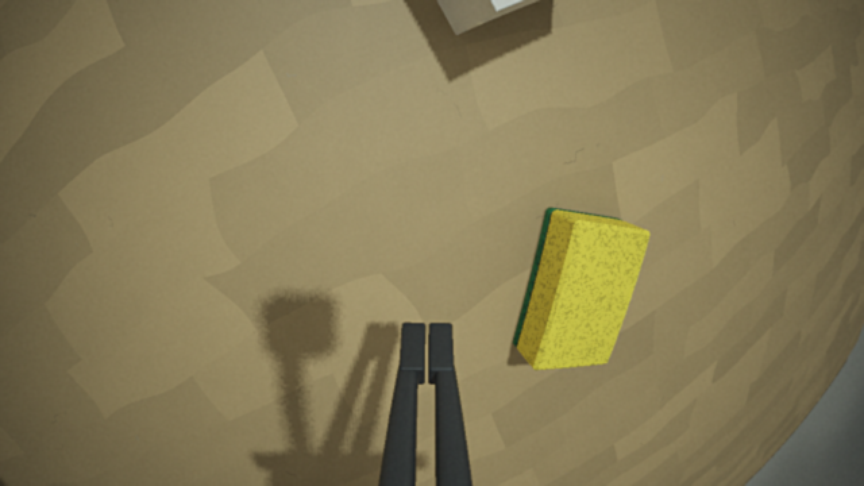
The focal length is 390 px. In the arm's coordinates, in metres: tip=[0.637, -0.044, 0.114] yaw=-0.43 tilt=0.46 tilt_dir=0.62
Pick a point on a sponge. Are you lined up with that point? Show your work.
Sponge: pixel (578, 289)
Going straight down, the gripper lands at: (393, 258)
Offset right in the image ≈ 0.091 m
Offset up in the image ≈ -0.013 m
Image right, in the arm's axes = (cos(yaw), sin(yaw)) = (cos(-0.43), sin(-0.43)) = (0.909, -0.417)
Image up, in the arm's axes = (-sin(yaw), cos(yaw)) = (0.417, 0.909)
Move = offset right × image right + offset up × image up = 0.091 × (0.909, -0.417) + (-0.013) × (0.417, 0.909) = (0.077, -0.050) m
Target = tip + move = (0.637, -0.044) + (0.077, -0.050) = (0.714, -0.094) m
Distance to move = √(0.077² + (-0.050)²) = 0.092 m
Lined up (within 0.02 m)? 0.092 ≥ 0.02, so no
